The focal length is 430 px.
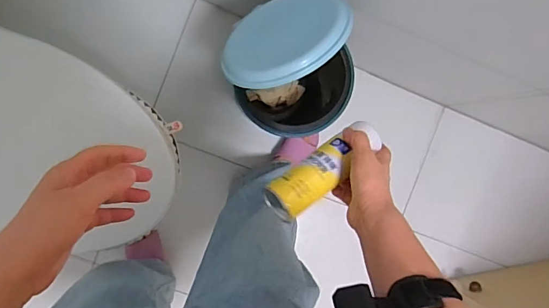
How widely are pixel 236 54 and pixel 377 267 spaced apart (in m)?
0.51

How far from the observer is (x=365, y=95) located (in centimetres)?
140.2

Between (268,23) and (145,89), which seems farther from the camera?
(145,89)

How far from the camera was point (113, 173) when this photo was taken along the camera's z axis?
13.35 inches

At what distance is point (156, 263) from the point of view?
107.9cm

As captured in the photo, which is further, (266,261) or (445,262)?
(445,262)

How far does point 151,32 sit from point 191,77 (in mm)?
166

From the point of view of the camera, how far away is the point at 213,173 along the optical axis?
1.23 meters

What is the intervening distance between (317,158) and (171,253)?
79.7cm

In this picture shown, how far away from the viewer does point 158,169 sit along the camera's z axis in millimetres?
781

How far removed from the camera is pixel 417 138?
1383 millimetres

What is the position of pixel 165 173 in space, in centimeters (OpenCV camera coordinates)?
(-20.3, 3.6, 78.8)

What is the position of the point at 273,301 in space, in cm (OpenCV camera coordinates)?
(-0.2, 17.2, 50.3)

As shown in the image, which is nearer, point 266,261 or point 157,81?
point 266,261

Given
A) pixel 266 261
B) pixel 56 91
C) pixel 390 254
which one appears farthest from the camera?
pixel 56 91

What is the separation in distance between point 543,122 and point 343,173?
3.641 ft

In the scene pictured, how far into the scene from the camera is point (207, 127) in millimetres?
1207

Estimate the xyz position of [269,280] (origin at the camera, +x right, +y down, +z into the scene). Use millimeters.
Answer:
(-7, 163, 556)

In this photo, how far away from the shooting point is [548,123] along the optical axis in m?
1.35

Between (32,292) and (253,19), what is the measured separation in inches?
26.64

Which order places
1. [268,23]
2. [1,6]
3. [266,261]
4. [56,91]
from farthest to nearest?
[1,6], [268,23], [56,91], [266,261]

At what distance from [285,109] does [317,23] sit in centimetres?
43.8

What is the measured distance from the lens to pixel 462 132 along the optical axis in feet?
4.36
